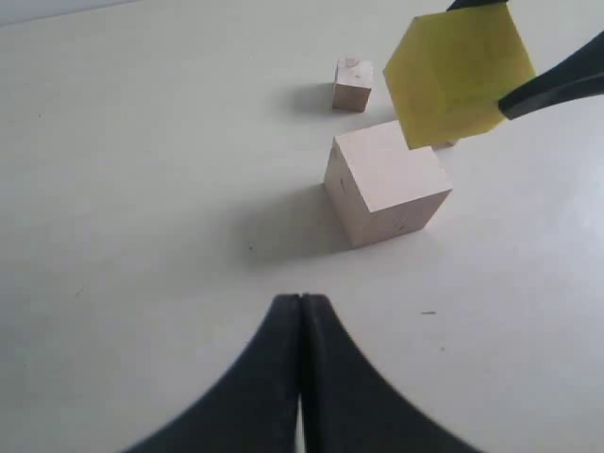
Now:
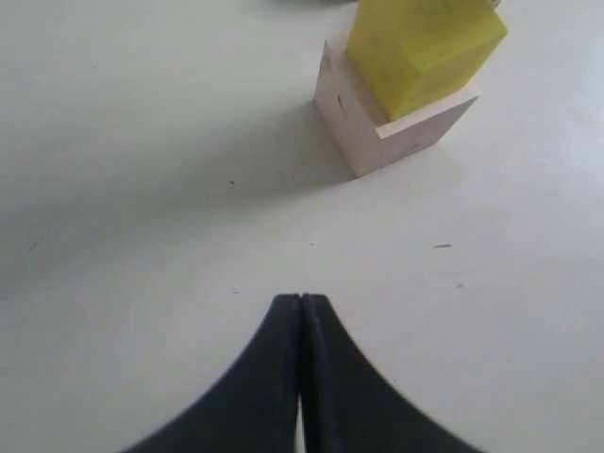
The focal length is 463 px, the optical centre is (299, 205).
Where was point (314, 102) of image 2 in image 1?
[324, 185]
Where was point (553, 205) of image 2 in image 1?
[523, 286]
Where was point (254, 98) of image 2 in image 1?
[272, 179]
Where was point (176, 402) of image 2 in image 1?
hidden
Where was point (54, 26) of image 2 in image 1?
[119, 114]
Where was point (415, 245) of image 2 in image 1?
[402, 311]
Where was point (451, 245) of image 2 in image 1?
[433, 314]
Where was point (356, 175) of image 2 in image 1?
[352, 246]
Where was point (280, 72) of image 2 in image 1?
[296, 160]
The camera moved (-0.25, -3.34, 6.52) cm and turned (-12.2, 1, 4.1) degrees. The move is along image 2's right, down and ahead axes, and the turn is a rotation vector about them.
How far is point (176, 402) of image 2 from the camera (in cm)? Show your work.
Match in image 1: hidden, so can't triangulate
Estimated depth ~ 31.5 cm
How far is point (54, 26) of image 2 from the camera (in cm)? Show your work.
Match in image 1: (119, 114)
Lens distortion: small
With the camera's turn undone = (119, 114) rotated by (12.2, -1, -4.1) degrees = (87, 19)
Disparity in x = 87 - 54 = 33 px
Pixels from centre = 87 - 299 = -212 px
Depth = (focal length * move right - pixels from centre * move ahead) / disparity = (463 * (-0.25) - (-212) * 6.52) / 33 = (-115.75 - (-1382.24)) / 33 = 1266.49 / 33 = 38.4 cm
